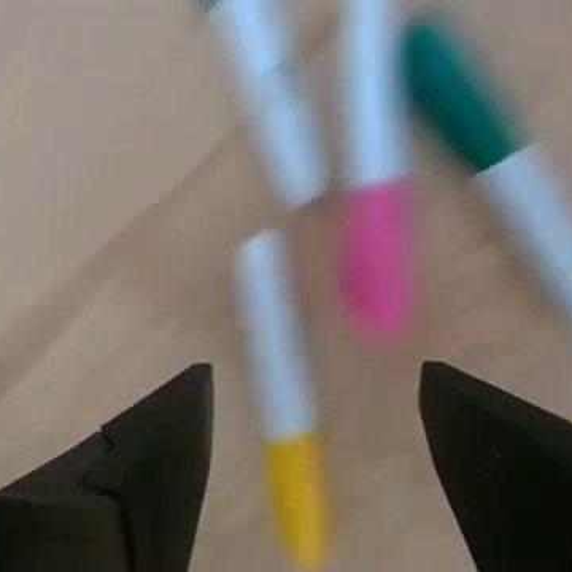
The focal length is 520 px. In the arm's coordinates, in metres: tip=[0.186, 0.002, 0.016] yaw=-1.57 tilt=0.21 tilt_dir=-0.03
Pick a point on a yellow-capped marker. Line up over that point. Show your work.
Yellow-capped marker: at (282, 410)
Spot straight below the gripper: (303, 350)
Gap right in the image ≈ -0.006 m
Gap up in the image ≈ -0.015 m
Image right, in the arm's axes = (cos(yaw), sin(yaw)) = (cos(-1.57), sin(-1.57)) = (0.001, -1.000)
Image up, in the arm's axes = (-sin(yaw), cos(yaw)) = (1.000, 0.001)
Move = gap right * image right + gap up * image up = -0.006 * (0.001, -1.000) + (-0.015) * (1.000, 0.001) = (-0.015, 0.006) m
Goal = tip + move = (0.186, 0.002) + (-0.015, 0.006) = (0.171, 0.008) m
Distance to move = sqrt((-0.015)^2 + 0.006^2) = 0.016 m
Already lined up (within 0.02 m)? 0.016 < 0.02, so yes
